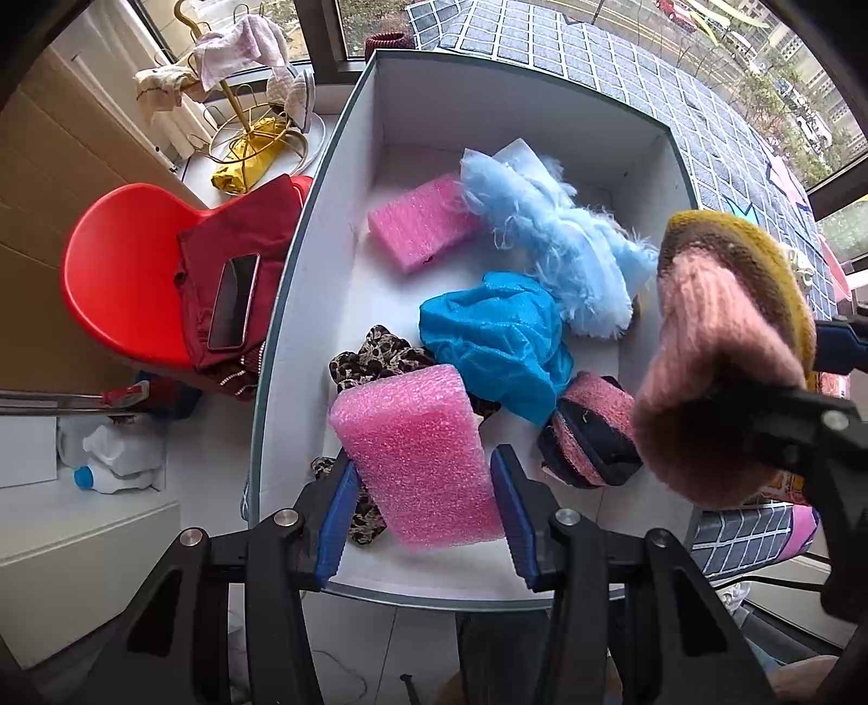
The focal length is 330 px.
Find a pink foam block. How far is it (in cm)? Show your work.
Location: (421, 456)
Edges: (361, 479), (482, 448)
Size in the image = √((482 − 361)² + (479 − 448)²) = 125 px
Physical size ≈ 4.1 cm
Depth = focal length × physical size ÷ size in the image = 330 × 4.1 ÷ 125 = 10.8 cm
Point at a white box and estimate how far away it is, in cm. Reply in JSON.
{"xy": [320, 228], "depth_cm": 13.7}
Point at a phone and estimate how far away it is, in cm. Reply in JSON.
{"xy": [235, 301], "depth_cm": 44.6}
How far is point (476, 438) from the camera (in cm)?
10.3
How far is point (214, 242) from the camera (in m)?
0.457
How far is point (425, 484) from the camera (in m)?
0.106
